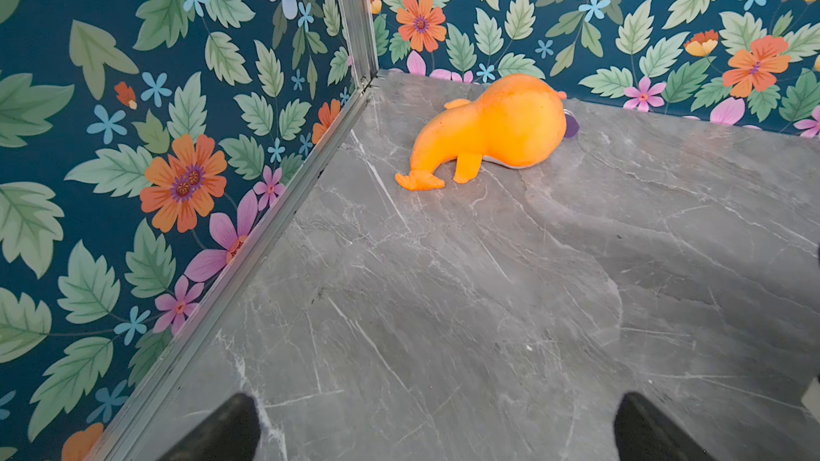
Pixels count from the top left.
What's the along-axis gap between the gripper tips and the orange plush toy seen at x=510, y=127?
36.8 cm
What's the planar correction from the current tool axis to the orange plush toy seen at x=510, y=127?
right by 8.0 cm, down by 3.8 cm
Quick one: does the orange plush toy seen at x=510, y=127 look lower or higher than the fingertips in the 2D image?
higher
